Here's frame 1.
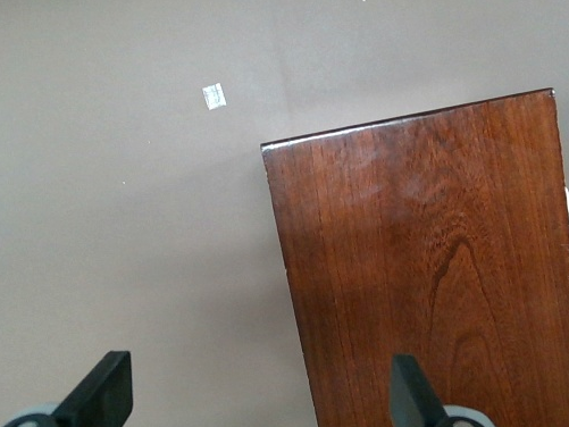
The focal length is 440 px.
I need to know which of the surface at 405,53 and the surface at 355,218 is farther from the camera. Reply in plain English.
That's the surface at 405,53.
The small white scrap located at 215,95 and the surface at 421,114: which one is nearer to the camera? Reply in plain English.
The surface at 421,114 is nearer.
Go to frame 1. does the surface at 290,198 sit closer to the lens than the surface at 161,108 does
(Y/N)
Y
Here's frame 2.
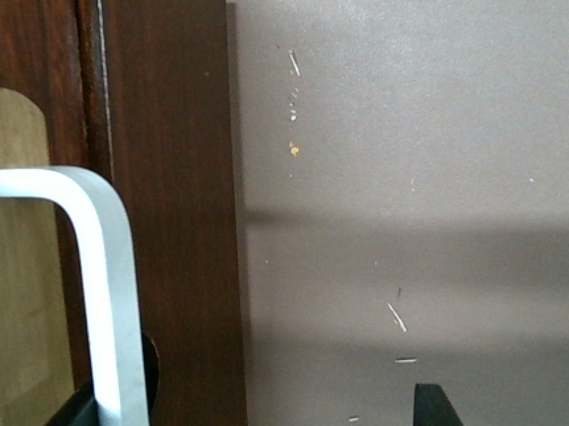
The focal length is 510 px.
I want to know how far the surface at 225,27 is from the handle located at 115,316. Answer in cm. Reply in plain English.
It's about 17.7 cm.
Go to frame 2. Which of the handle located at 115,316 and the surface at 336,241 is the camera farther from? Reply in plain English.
The surface at 336,241, by depth.
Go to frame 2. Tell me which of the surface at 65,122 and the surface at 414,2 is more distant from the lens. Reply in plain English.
My answer is the surface at 414,2.
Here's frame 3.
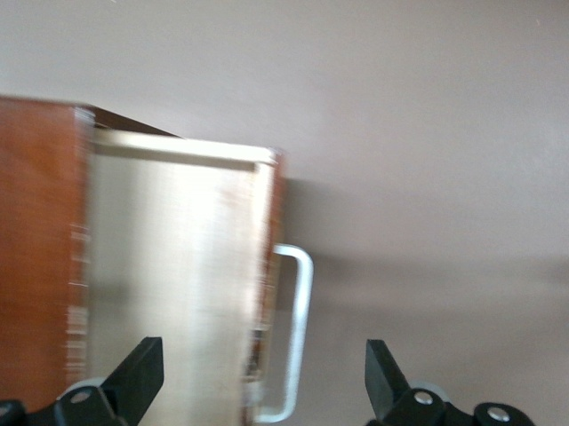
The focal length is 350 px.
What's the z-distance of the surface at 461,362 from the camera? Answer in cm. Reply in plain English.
45.8 cm.
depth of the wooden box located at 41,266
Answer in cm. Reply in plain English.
Looks like 23.8 cm.
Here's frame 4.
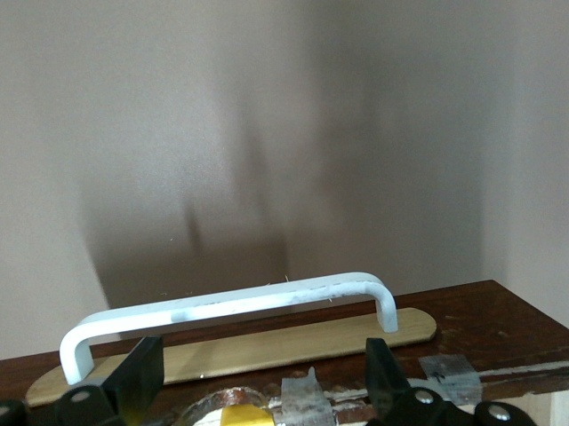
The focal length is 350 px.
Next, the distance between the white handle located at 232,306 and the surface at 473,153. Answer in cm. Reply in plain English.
25.3 cm or so.
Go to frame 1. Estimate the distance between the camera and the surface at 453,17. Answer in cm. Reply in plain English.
55.5 cm.
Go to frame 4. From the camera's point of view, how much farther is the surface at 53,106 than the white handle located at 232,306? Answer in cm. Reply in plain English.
The gap is 10.4 cm.
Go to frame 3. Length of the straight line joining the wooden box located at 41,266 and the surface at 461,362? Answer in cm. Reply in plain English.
approx 48.8 cm
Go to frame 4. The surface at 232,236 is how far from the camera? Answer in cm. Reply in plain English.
About 31.0 cm from the camera.
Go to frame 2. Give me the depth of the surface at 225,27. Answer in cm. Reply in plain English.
The camera is 26.0 cm from the surface at 225,27.
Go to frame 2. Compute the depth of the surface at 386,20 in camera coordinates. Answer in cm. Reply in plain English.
24.2 cm from the camera.
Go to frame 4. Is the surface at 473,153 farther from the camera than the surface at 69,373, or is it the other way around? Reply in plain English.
That would be the surface at 473,153.
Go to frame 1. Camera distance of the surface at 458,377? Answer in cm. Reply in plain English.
Its depth is about 40.5 cm.
